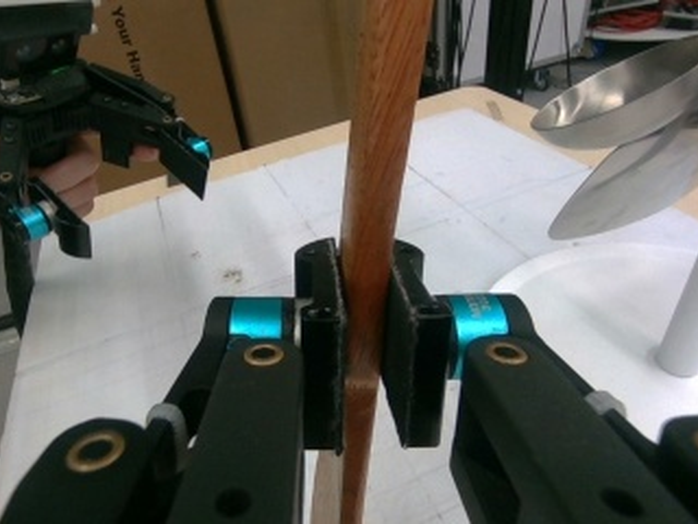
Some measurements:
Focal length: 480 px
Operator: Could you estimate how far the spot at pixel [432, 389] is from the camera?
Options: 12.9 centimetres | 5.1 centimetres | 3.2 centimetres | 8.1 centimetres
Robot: 8.1 centimetres
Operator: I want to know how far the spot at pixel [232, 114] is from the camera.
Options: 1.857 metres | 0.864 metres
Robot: 1.857 metres
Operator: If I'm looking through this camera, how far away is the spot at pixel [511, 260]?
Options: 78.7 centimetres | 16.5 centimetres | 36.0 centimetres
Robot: 36.0 centimetres
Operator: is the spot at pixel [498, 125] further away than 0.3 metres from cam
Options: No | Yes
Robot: Yes
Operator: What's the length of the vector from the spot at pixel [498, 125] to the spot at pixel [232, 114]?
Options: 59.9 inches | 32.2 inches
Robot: 59.9 inches
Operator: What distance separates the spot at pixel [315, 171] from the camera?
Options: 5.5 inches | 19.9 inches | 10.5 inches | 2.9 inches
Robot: 19.9 inches
